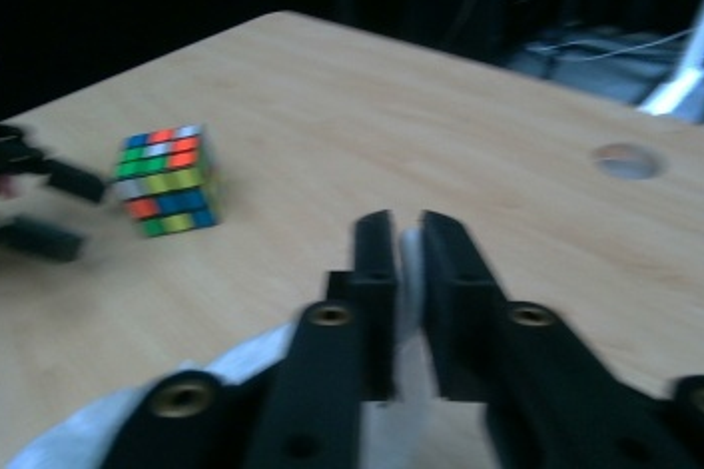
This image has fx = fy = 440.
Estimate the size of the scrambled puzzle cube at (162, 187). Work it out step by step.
Real size: about 7.4 cm
Edges: (154, 133), (170, 231)
Size in pixels = sqrt((170 - 154)^2 + (231 - 133)^2) = 99 px
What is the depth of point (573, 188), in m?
0.326
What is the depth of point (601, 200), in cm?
31.4
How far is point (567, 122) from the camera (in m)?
0.389
